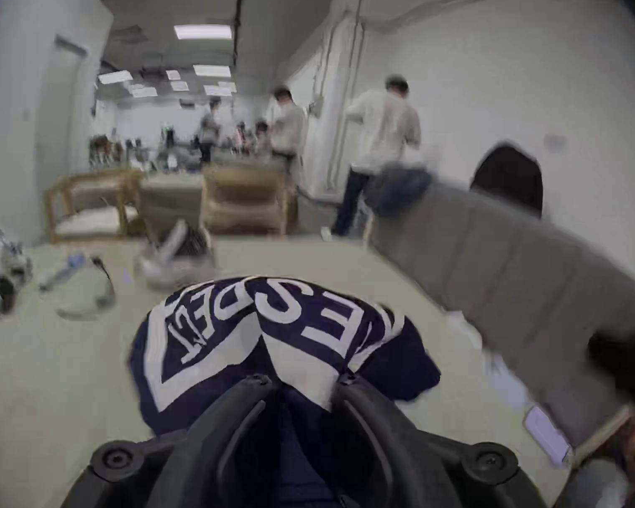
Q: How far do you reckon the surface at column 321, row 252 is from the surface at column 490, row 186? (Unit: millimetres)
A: A string stretched from the surface at column 321, row 252 to the surface at column 490, row 186 would measure 1011 millimetres.
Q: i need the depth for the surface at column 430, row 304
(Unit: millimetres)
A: The surface at column 430, row 304 lies at roughly 692 millimetres from the camera.
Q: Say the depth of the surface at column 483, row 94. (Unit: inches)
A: Relative to the camera, the surface at column 483, row 94 sits at a depth of 59.4 inches.
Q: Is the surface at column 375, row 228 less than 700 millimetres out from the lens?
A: no
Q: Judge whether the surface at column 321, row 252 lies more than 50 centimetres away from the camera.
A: yes
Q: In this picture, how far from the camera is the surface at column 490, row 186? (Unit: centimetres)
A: The camera sees the surface at column 490, row 186 at a depth of 105.6 centimetres.
